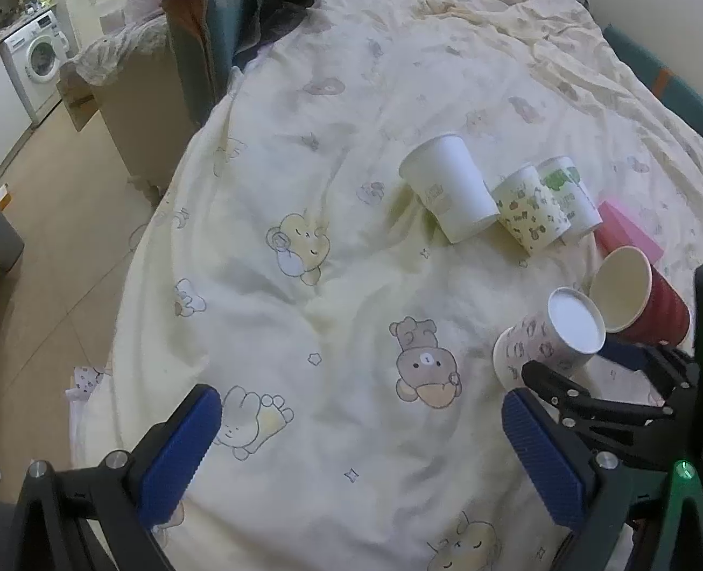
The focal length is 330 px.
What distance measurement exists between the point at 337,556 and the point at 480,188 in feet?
0.93

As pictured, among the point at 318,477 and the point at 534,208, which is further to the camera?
the point at 534,208

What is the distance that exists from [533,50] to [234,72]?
0.82 metres

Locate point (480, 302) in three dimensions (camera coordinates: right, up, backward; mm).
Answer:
(109, -14, -266)

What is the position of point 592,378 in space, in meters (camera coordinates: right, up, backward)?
(0.210, -0.080, -0.226)

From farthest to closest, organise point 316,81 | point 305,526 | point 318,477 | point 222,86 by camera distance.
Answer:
point 222,86 > point 316,81 > point 318,477 > point 305,526

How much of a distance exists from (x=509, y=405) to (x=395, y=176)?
0.27m

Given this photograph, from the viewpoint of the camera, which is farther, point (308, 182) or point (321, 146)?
point (321, 146)

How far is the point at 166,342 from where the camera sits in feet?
0.63

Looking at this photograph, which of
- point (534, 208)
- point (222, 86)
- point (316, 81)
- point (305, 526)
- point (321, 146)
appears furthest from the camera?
point (222, 86)

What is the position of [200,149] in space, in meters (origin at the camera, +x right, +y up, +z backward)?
(-0.138, 0.125, -0.263)

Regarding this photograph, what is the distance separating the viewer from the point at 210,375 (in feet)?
0.60

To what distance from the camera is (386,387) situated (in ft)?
0.72

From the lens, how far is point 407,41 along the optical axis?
500mm

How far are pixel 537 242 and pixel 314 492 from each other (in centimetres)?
27.1

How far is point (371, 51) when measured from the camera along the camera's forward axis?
0.44 meters

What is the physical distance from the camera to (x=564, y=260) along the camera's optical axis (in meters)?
0.29

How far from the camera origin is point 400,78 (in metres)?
0.43

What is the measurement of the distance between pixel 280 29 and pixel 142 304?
61.8cm

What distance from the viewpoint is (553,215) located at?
0.26m

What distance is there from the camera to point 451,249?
0.29 meters

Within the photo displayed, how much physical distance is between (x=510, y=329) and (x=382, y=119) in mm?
285

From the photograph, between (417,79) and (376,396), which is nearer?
(376,396)
